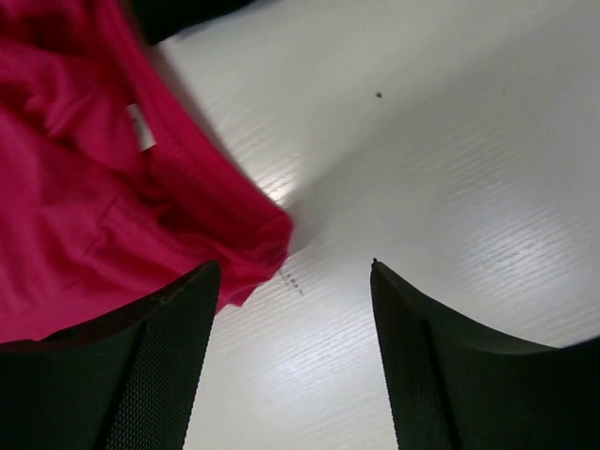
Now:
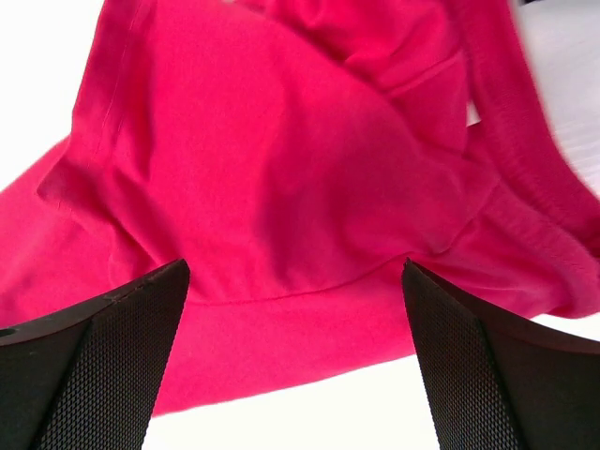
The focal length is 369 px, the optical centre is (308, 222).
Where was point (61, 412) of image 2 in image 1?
on the gripper
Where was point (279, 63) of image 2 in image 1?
out of view
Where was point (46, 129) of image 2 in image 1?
out of view
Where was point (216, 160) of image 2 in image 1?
out of view
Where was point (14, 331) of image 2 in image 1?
on the gripper
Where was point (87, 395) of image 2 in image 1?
on the gripper
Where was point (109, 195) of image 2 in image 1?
out of view
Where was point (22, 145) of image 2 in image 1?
out of view
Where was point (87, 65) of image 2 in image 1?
out of view
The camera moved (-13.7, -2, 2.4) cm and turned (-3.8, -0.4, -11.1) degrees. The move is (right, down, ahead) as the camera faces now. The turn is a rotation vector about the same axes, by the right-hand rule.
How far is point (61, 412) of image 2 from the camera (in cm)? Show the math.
Same point in image 1: it moves with the camera, so can't triangulate
Depth by eye ~ 7.5 cm
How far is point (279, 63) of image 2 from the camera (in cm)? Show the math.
Same point in image 1: out of view, so can't triangulate
Depth by eye ~ 15.8 cm
